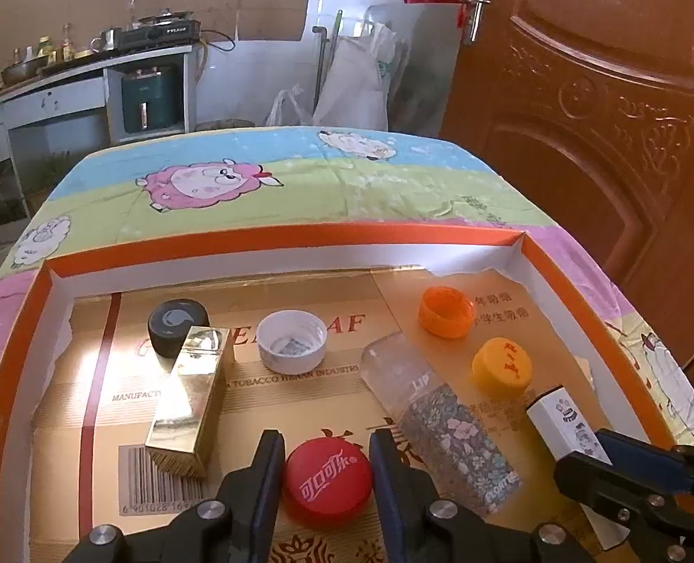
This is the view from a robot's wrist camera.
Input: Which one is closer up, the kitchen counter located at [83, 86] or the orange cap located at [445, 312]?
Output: the orange cap
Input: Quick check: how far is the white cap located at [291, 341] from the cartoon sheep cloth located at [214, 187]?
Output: 20.0 centimeters
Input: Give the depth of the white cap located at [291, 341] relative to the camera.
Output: 15.2 centimeters
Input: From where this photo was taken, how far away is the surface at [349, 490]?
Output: 10.1 centimeters
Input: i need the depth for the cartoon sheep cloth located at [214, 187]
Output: 29.4 centimeters
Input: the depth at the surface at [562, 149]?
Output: 58.6 centimeters
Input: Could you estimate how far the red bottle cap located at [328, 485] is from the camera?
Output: 10.1 centimeters
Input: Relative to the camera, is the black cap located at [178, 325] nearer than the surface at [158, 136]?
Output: yes
